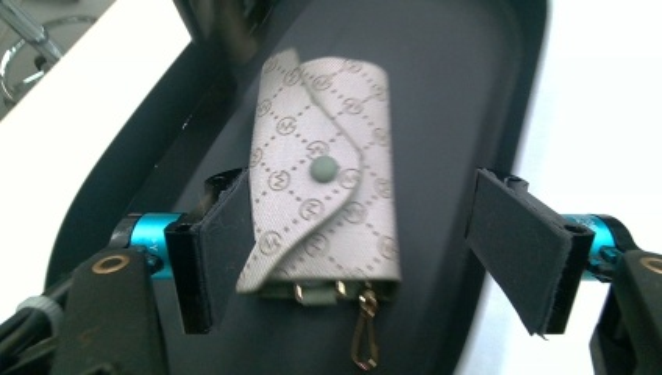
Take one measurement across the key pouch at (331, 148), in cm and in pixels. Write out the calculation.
True size ≈ 10.9 cm
Endpoints: (316, 303), (341, 57)
Size in pixels = √((341 − 316)² + (303 − 57)²) = 247 px
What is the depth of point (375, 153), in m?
0.142
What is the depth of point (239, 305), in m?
0.141
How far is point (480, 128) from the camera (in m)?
0.171
